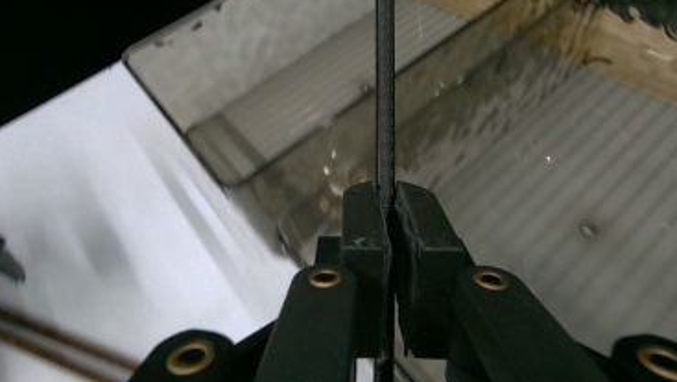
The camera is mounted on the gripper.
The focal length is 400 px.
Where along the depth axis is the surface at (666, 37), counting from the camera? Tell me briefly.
Roughly 9.3 in.
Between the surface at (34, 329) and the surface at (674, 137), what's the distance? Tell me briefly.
Around 15.7 in.
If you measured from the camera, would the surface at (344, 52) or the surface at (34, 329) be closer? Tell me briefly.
It's the surface at (34, 329).
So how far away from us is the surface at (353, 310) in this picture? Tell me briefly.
Depth: 2.4 in.
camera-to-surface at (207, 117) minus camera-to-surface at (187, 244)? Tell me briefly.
By about 2.5 in.
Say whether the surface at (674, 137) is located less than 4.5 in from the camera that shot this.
no
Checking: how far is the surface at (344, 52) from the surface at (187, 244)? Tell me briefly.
Approximately 7.8 in.
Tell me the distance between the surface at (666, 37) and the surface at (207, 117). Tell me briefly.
Around 12.5 in, point to point.
